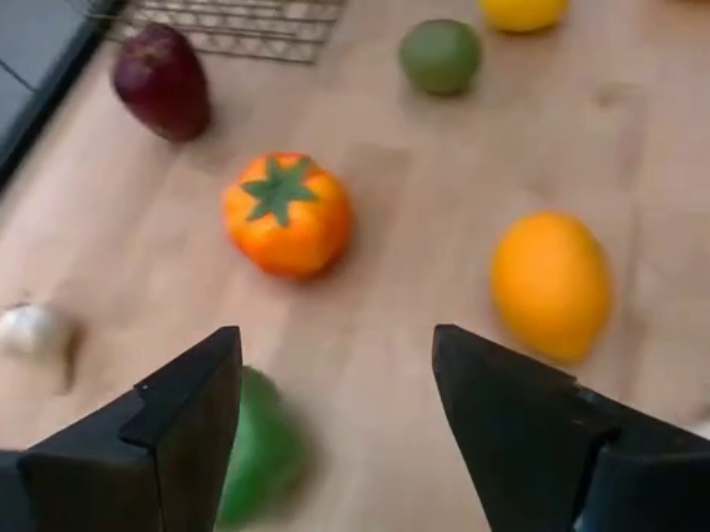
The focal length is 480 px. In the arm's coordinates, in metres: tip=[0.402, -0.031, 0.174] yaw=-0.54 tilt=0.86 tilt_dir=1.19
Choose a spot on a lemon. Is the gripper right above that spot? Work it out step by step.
Lemon: pixel (548, 266)
Where the gripper would land: (370, 457)
Offset right in the picture ≈ 0.096 m
Offset up in the picture ≈ 0.079 m
Picture right, in the arm's axes = (cos(yaw), sin(yaw)) = (cos(-0.54), sin(-0.54)) = (0.858, -0.514)
Picture up, in the arm's axes = (-sin(yaw), cos(yaw)) = (0.514, 0.858)
Move = offset right × picture right + offset up × picture up = 0.096 × (0.858, -0.514) + 0.079 × (0.514, 0.858) = (0.123, 0.018) m
Target = tip + move = (0.402, -0.031) + (0.123, 0.018) = (0.525, -0.013) m
Distance to move = √(0.123² + 0.018²) = 0.124 m
Lined up (within 0.02 m)? 0.124 ≥ 0.02, so no
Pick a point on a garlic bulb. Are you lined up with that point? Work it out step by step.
Garlic bulb: pixel (31, 333)
Where the gripper would land: (370, 457)
Offset right in the picture ≈ -0.211 m
Offset up in the picture ≈ 0.078 m
Picture right, in the arm's axes = (cos(yaw), sin(yaw)) = (cos(-0.54), sin(-0.54)) = (0.858, -0.514)
Picture up, in the arm's axes = (-sin(yaw), cos(yaw)) = (0.514, 0.858)
Move = offset right × picture right + offset up × picture up = -0.211 × (0.858, -0.514) + 0.078 × (0.514, 0.858) = (-0.141, 0.175) m
Target = tip + move = (0.402, -0.031) + (-0.141, 0.175) = (0.261, 0.144) m
Distance to move = √((-0.141)² + 0.175²) = 0.225 m
Lined up (within 0.02 m)? 0.225 ≥ 0.02, so no
